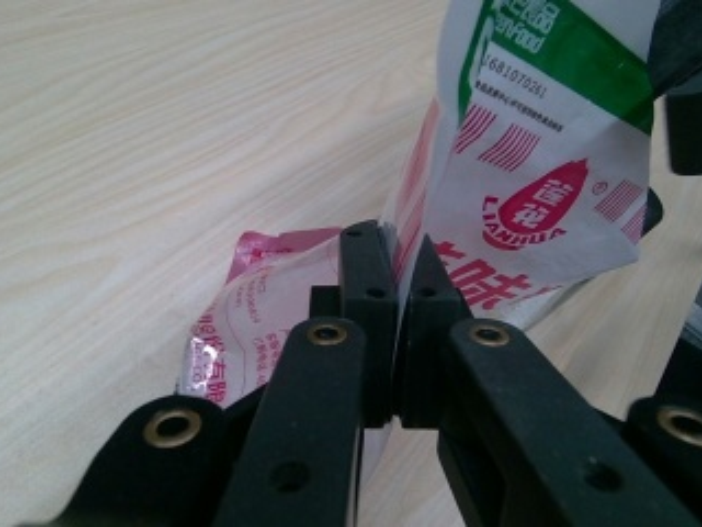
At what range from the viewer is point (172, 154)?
0.27m

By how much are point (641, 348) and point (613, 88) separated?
0.23 m

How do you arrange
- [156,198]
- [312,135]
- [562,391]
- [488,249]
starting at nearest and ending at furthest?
[562,391] → [488,249] → [156,198] → [312,135]

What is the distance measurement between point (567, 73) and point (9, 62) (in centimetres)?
32.0

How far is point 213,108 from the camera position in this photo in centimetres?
29.9

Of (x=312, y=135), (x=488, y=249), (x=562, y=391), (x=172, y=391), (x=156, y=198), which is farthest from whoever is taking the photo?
(x=312, y=135)

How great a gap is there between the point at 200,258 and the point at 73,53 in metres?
0.18

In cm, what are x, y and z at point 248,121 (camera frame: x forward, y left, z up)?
(30.0, 6.5, 9.0)

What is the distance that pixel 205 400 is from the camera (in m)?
0.06

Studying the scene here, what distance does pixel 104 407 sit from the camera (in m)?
0.18

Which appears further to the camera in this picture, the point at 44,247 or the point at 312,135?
the point at 312,135

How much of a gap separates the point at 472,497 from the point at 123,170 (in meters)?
0.25

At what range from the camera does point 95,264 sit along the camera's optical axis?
218 mm

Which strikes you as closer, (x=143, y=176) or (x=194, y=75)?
(x=143, y=176)

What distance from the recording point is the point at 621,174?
124 millimetres

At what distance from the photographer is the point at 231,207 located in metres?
0.26

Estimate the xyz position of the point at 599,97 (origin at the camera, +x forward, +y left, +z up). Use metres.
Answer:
(0.095, -0.050, 0.033)

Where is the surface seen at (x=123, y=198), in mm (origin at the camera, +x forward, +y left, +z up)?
(244, 118, 34)

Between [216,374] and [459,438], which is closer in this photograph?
[459,438]

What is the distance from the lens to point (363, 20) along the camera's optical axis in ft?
1.35

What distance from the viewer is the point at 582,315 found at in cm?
27.7

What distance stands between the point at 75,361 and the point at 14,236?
0.237 feet

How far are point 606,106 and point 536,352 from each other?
2.19 inches
